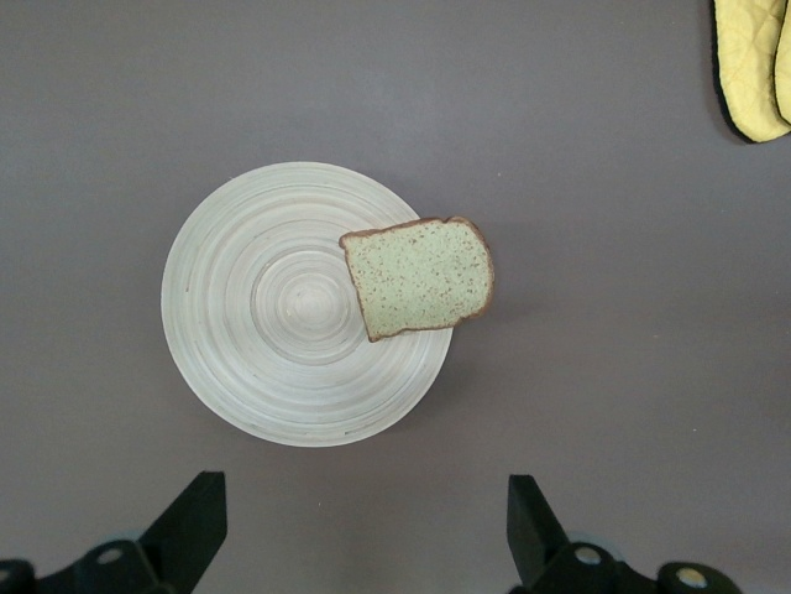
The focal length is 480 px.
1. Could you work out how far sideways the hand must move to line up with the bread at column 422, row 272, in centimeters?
It's 3.2 centimeters to the right.
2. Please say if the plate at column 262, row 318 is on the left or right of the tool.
Should be left.
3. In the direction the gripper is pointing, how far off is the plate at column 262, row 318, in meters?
Close to 0.360 meters.
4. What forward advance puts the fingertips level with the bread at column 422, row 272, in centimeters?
That'd be 31.5 centimeters.
